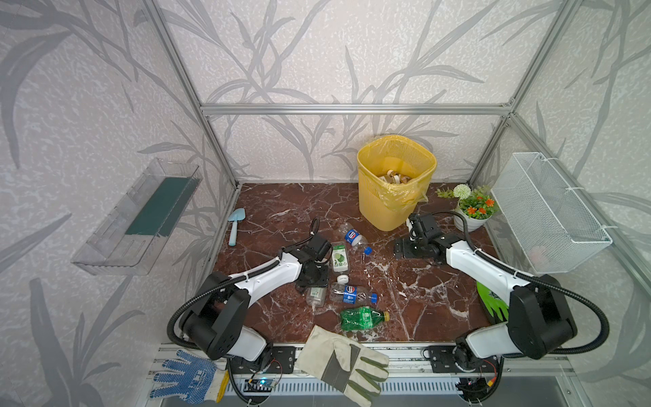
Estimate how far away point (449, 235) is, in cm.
65.4
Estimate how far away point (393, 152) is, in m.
1.046
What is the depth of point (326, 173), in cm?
125.2
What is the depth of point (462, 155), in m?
1.178
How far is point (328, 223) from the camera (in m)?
1.084
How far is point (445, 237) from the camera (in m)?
0.648
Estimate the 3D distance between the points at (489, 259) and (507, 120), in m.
0.725
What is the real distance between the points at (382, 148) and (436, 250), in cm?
50.4
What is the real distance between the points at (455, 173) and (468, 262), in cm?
80.4
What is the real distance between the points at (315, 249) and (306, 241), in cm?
4.0
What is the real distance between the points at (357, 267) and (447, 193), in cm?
48.7
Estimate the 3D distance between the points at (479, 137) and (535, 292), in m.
0.810
